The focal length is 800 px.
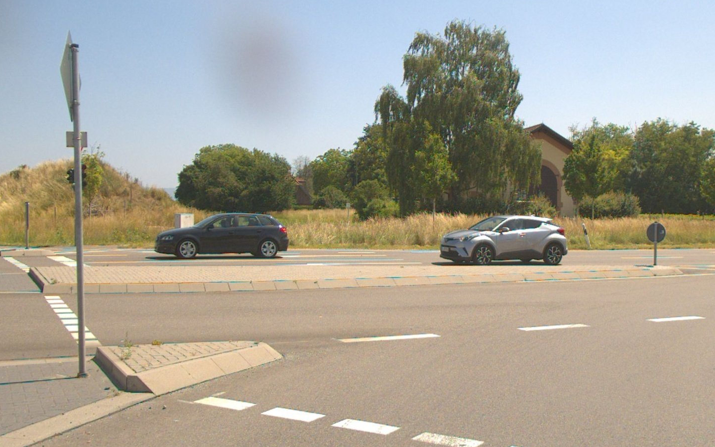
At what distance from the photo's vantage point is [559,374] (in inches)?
333

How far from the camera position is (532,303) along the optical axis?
15.4m

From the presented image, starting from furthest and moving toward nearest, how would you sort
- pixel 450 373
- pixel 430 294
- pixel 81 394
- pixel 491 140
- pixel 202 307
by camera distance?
pixel 491 140
pixel 430 294
pixel 202 307
pixel 450 373
pixel 81 394

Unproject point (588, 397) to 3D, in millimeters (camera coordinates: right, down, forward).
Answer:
(2158, 1547, 7390)

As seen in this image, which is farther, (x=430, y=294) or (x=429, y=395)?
(x=430, y=294)

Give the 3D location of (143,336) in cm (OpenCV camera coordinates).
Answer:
(-277, 139, 1061)

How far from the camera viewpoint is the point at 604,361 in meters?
9.38

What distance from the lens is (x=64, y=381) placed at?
7411 millimetres

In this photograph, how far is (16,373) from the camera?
7915mm

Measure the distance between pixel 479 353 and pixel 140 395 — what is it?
4.28 meters

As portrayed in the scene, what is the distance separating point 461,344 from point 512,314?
3628 millimetres

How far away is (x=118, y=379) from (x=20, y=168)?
67.4 metres

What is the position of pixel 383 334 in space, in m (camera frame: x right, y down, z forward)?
(0.36, 1.47, 11.15)

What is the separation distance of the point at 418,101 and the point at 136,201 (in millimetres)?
22606

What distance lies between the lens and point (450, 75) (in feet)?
210

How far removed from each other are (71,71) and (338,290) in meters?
10.3

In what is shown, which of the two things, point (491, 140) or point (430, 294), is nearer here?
point (430, 294)

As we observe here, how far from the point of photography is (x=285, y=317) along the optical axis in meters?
12.7

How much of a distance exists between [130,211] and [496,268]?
38496mm

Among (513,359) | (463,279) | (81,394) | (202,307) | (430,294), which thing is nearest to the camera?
(81,394)

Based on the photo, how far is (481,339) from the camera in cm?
1090

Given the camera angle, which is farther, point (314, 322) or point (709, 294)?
point (709, 294)

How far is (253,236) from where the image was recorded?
86.0 feet
